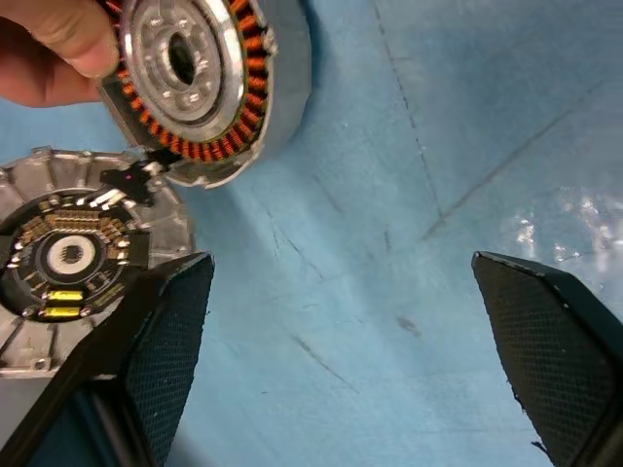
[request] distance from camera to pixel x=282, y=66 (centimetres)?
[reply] 12.6 cm
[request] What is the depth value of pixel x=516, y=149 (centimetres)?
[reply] 11.9 cm
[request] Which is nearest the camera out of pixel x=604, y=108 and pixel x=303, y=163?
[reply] pixel x=604, y=108
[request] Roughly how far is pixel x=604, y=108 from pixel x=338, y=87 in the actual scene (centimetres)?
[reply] 8.1 cm
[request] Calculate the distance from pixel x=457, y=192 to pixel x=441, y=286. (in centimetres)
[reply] 4.1 cm
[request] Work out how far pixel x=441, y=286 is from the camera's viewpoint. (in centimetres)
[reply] 15.4 cm
